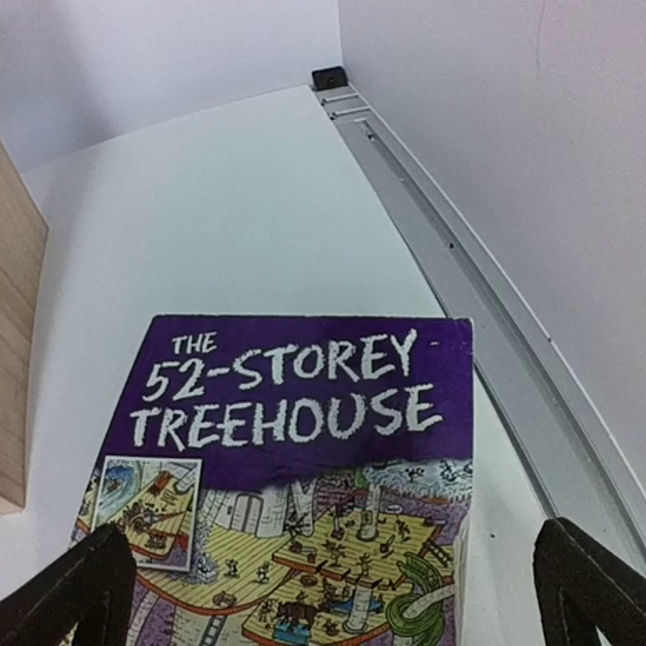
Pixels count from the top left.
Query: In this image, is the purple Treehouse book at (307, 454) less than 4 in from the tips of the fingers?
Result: Yes.
